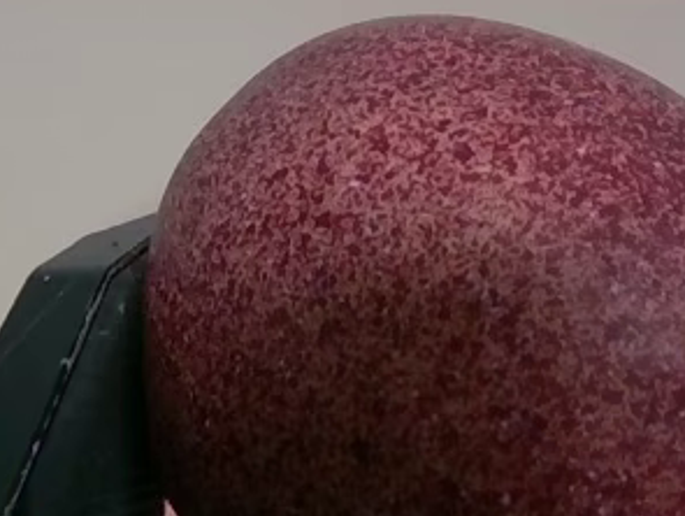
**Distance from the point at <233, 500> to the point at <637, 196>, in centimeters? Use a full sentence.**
The point at <637, 196> and the point at <233, 500> are 3.8 centimetres apart.

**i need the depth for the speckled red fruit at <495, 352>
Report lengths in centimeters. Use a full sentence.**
Along the camera's viewing axis, the speckled red fruit at <495, 352> is 6.4 centimetres out.

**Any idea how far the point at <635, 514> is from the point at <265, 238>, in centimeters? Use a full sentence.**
A straight line from the point at <635, 514> to the point at <265, 238> would be 3.2 centimetres long.

